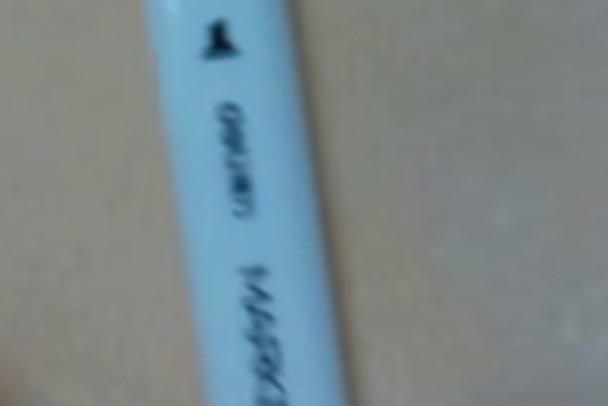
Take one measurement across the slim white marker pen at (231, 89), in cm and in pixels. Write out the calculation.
Actual span ≈ 1.4 cm
Edges: (161, 101), (298, 79)
Apparent span = √((298 − 161)² + (101 − 79)²) = 139 px
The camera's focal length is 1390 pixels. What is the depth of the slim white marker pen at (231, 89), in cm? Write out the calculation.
Depth = focal length × actual span / apparent span = 1390 × 1.4 / 139 = 14.0 cm
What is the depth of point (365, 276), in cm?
16.0
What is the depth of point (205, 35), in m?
0.144
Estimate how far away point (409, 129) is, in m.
0.159
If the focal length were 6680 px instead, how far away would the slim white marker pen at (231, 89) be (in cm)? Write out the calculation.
Depth = focal length × actual span / apparent span = 6680 × 1.4 / 139 = 67.3 cm
